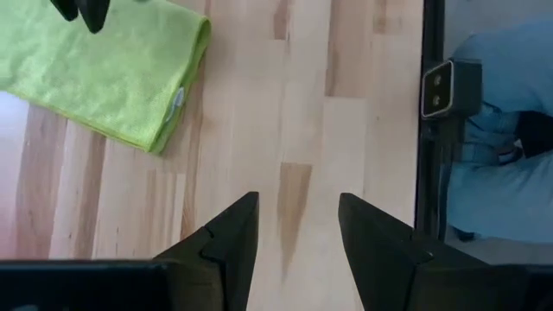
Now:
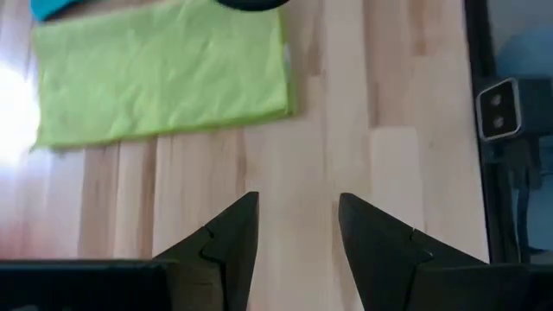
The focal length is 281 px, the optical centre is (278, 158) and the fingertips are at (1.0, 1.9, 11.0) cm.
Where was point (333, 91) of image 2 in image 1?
[295, 56]
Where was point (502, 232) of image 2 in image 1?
[428, 203]
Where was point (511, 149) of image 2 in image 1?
[444, 126]
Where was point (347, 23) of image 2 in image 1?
out of view
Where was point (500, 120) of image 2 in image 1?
[437, 99]
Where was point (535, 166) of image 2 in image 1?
[459, 141]
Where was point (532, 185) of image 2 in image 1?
[455, 158]
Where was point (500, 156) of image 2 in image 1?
[435, 134]
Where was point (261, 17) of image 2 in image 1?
out of view
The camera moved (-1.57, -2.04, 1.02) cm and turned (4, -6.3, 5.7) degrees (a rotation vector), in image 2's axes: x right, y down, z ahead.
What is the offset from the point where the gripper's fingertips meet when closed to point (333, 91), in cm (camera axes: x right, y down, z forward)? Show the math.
Match in image 1: (295, 56)
Lens distortion: small
With the camera's turn undone = (295, 56) rotated by (-4, 6.3, -5.7) degrees = (316, 74)
Parallax in x = 316 - 333 = -17 px
Pixels from centre = 316 - 278 = 38 px
Depth = (focal length × move right - pixels from centre × move ahead) / parallax = (281 × (-1.57) - 38 × 1.02) / (-17) = (-441.17 - 38.76) / (-17) = -479.93 / (-17) = 28.2 cm
Right of the camera = (x - centre x) × depth / focal length = (333 - 278) × 28.2 / 281 = 5.5 cm
Down from the camera = (y - centre y) × depth / focal length = (91 - 158) × 28.2 / 281 = -6.7 cm
From the fingertips = (right, down, depth) - fingertips = (5.5, -6.7, 28.2) - (1.0, 1.9, 11.0) = (4.5, -8.6, 17.2) cm
Between the fingers? no
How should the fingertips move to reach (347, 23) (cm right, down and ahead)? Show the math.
Match in image 1: out of view, so can't triangulate
Depth by eye ≈ 28.8 cm
Right of the camera = (x - centre x) × depth / focal length = (347 - 278) × 28.8 / 281 = 7.1 cm
Down from the camera = (y - centre y) × depth / focal length = (23 - 158) × 28.8 / 281 = -13.8 cm
From the fingertips = (right, down, depth) - fingertips = (7.1, -13.8, 28.8) - (1.0, 1.9, 11.0) = (6.1, -15.7, 17.8) cm
Between the fingers? no
